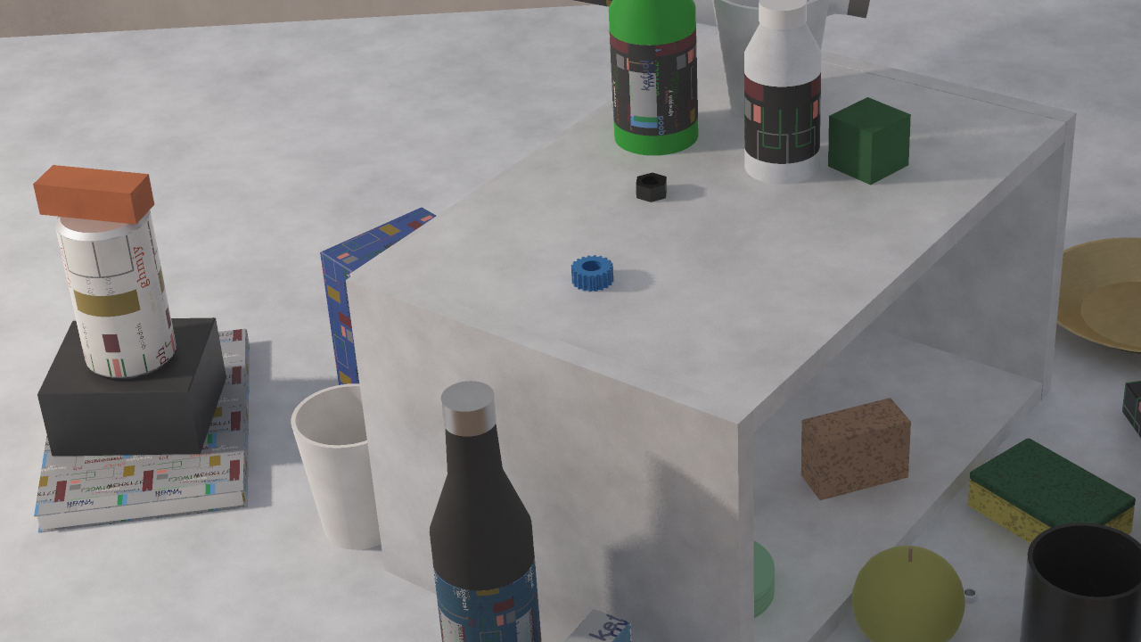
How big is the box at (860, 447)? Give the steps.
Actual span ≈ 7.5 cm
Edge pixels: (802, 462), (909, 435)
Apparent span = √((909 − 802)² + (462 − 435)²) = 110 px
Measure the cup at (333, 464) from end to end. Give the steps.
Actual span ≈ 11.0 cm
Edge pixels: (323, 390), (345, 548)
Apparent span = √((345 − 323)² + (548 − 390)²) = 160 px
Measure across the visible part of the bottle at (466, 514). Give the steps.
Actual span ≈ 5.3 cm
Edge pixels: (433, 517), (526, 509)
Apparent span = √((526 − 433)² + (517 − 509)²) = 93 px
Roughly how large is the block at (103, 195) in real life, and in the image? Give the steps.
Actual span ≈ 8.2 cm
Edge pixels: (34, 188), (153, 200)
Apparent span = √((153 − 34)² + (200 − 188)²) = 120 px
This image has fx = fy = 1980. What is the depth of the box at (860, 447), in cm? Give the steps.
Distance from the camera = focal length × actual span ÷ apparent span = 1980 × 7.5 ÷ 110 = 135.0 cm
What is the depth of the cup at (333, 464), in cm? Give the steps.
Distance from the camera = focal length × actual span ÷ apparent span = 1980 × 11.0 ÷ 160 = 136.1 cm
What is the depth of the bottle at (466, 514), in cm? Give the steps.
Distance from the camera = focal length × actual span ÷ apparent span = 1980 × 5.3 ÷ 93 = 112.8 cm
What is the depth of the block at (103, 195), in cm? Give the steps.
Distance from the camera = focal length × actual span ÷ apparent span = 1980 × 8.2 ÷ 120 = 135.3 cm
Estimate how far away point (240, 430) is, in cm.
146.5
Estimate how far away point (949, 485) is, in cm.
136.5
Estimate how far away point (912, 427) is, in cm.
142.3
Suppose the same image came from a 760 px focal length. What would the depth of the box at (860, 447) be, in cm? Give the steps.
Distance from the camera = focal length × actual span ÷ apparent span = 760 × 7.5 ÷ 110 = 51.8 cm
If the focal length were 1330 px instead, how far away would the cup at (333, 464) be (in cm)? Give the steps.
Distance from the camera = focal length × actual span ÷ apparent span = 1330 × 11.0 ÷ 160 = 91.4 cm
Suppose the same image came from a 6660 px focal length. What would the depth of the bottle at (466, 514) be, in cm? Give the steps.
Distance from the camera = focal length × actual span ÷ apparent span = 6660 × 5.3 ÷ 93 = 379.5 cm
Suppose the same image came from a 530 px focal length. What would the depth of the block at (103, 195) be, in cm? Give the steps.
Distance from the camera = focal length × actual span ÷ apparent span = 530 × 8.2 ÷ 120 = 36.2 cm
